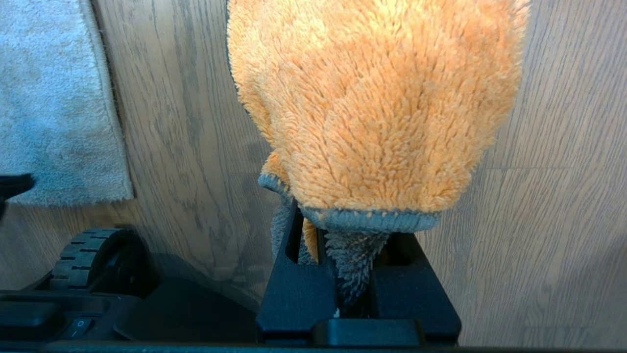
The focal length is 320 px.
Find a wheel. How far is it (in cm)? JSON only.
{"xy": [94, 245], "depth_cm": 42.9}
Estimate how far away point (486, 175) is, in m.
0.463
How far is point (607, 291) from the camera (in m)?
0.534
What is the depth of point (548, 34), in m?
0.393
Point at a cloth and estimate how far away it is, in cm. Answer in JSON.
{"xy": [61, 142], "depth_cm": 44.6}
